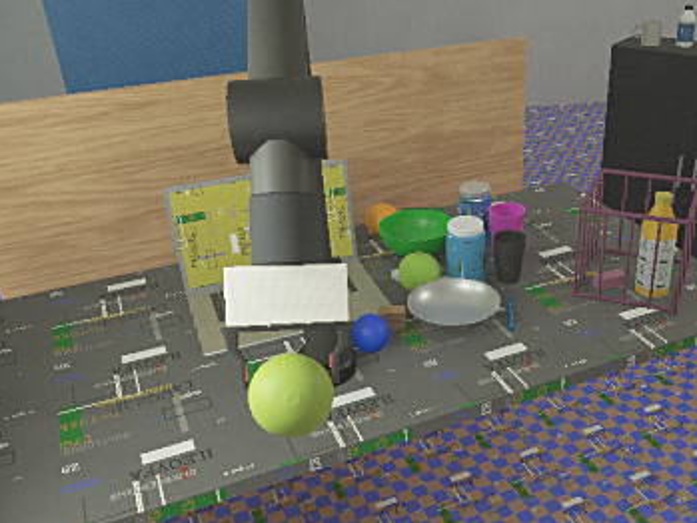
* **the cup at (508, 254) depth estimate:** 1.43m
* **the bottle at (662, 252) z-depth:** 1.33m
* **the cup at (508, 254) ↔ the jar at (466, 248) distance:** 0.09m
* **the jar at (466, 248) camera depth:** 1.41m
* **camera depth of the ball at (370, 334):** 1.26m
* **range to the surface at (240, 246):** 1.51m
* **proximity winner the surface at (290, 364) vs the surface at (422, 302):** The surface at (290, 364)
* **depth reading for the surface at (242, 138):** 0.70m
